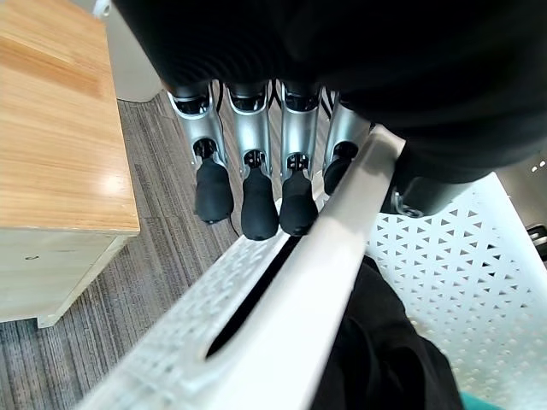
- estimated depth of point (90, 250): 32.4 centimetres.
- estimated depth of point (68, 58): 33.4 centimetres.
- estimated depth of point (248, 39): 5.5 centimetres.
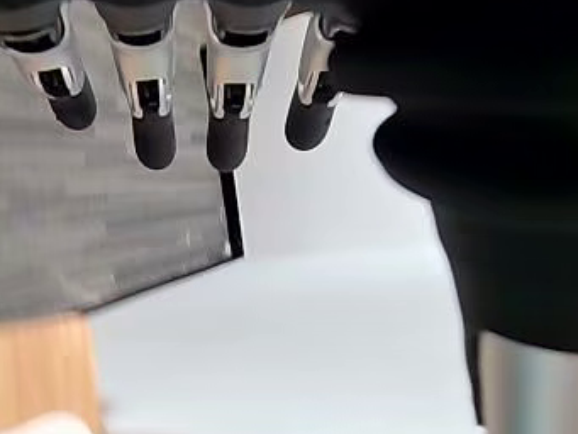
- estimated depth of point (234, 60): 12.8 centimetres.
- estimated depth of point (183, 239): 137.8 centimetres.
- estimated depth of point (521, 316): 6.8 centimetres.
